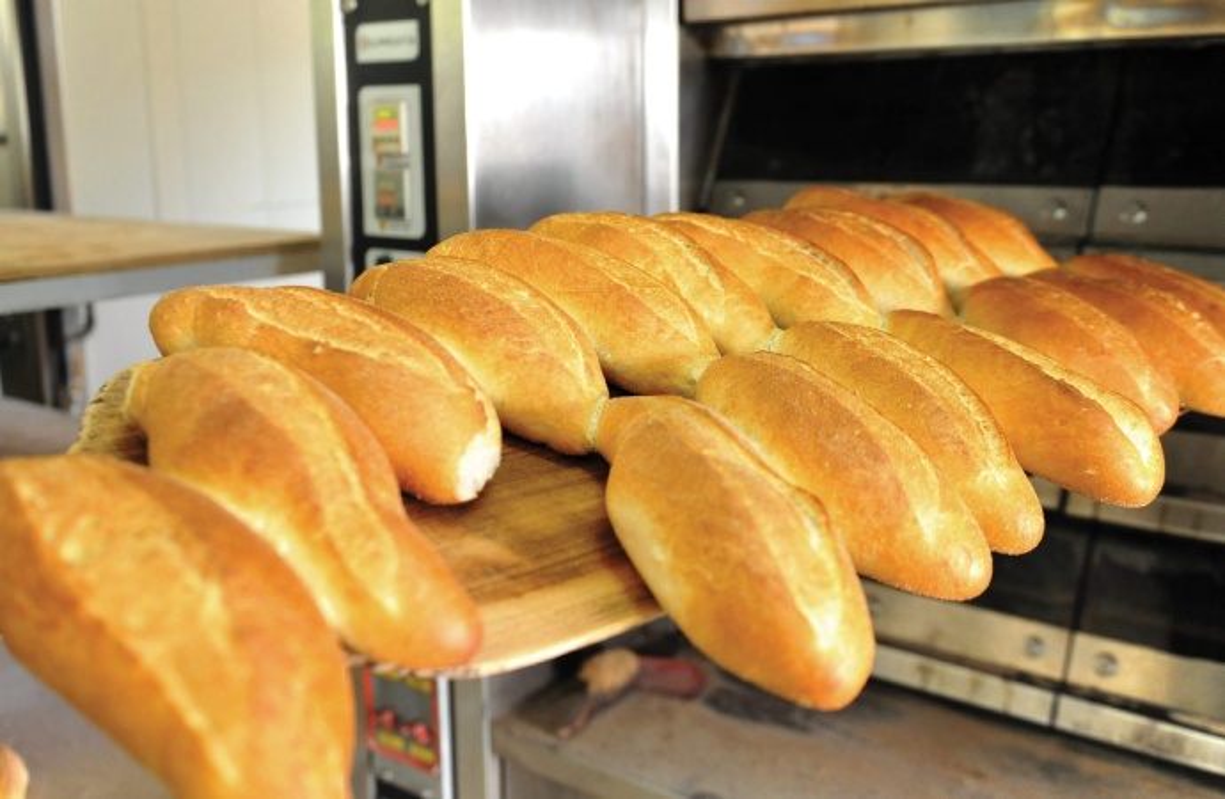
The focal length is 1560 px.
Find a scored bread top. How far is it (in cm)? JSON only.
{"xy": [355, 375], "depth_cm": 107.3}
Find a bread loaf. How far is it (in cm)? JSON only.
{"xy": [299, 494], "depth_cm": 92.9}
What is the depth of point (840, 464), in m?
1.08
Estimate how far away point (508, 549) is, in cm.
101.5
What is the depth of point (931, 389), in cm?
117.8
